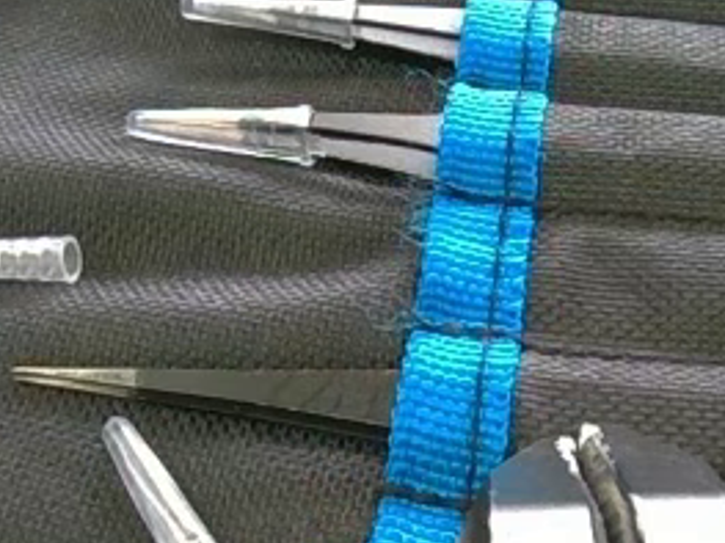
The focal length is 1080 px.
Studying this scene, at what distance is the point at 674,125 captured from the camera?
135 mm

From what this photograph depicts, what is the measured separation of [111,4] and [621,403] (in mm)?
98

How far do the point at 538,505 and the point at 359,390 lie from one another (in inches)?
1.74

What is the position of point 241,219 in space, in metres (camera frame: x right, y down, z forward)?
(-0.014, -0.006, 0.134)

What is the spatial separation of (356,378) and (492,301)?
0.018 meters

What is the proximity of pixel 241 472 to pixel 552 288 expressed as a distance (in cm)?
4.0

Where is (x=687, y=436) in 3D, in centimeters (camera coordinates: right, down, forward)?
(3.4, 1.7, 10.8)

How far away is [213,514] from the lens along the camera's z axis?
112 mm

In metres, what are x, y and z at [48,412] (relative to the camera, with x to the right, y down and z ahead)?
(-0.034, 0.016, 0.121)

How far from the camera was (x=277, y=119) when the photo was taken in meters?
0.142

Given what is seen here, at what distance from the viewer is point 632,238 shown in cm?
12.6

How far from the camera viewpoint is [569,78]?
0.145 meters

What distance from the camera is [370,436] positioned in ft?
0.377

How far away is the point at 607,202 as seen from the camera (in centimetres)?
12.9

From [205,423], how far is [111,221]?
0.031 metres

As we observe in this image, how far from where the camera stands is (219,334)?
124 millimetres

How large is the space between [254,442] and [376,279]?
2.4 cm

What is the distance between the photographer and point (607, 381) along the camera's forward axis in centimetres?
11.3
